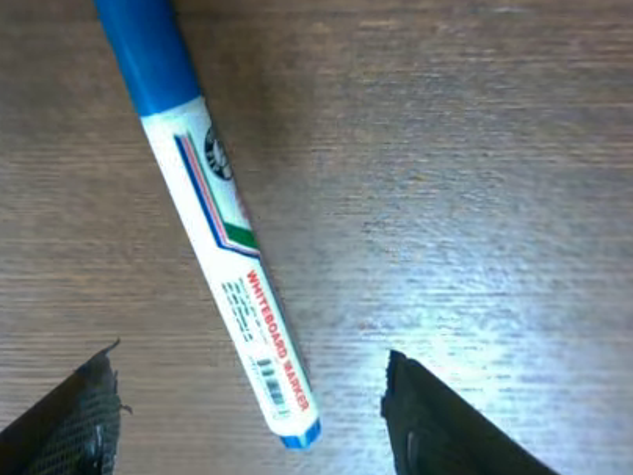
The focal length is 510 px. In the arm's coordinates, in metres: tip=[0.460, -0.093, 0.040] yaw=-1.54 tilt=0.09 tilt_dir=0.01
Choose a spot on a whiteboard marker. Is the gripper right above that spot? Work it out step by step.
Whiteboard marker: at (210, 198)
Where the gripper would land: (255, 290)
Gap right in the picture ≈ -0.010 m
Gap up in the picture ≈ 0.024 m
Picture right, in the arm's axes = (cos(yaw), sin(yaw)) = (cos(-1.54), sin(-1.54)) = (0.031, -1.000)
Picture up, in the arm's axes = (-sin(yaw), cos(yaw)) = (1.000, 0.031)
Move = gap right · picture right + gap up · picture up = -0.010 · (0.031, -1.000) + 0.024 · (1.000, 0.031) = (0.024, 0.011) m
Goal = tip + move = (0.460, -0.093) + (0.024, 0.011) = (0.484, -0.082) m
Distance to move = √(0.024² + 0.011²) = 0.026 m
Lined up (within 0.02 m)? 0.026 ≥ 0.02, so no
